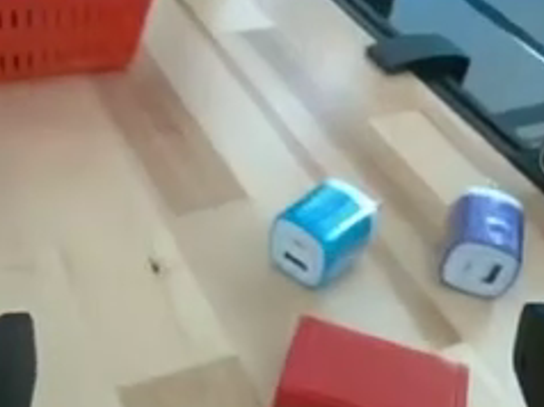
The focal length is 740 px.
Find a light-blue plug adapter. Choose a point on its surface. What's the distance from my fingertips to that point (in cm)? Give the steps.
Where the fingertips would meet: at (286, 335), depth ≈ 11.0 cm
Light-blue plug adapter: at (325, 229), depth ≈ 28.6 cm
Ahead = object depth - fingertip depth = 28.6 - 11.0 = 17.6 cm
Right of the fingertips ≈ 3.2 cm
Down from the fingertips ≈ -1.0 cm
Distance = √(ahead² + right² + down²) = √(17.6² + 3.2² + (-1.0)²) = 17.9 cm
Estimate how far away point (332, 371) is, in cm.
25.2
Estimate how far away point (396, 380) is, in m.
0.252
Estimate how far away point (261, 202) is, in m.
0.336
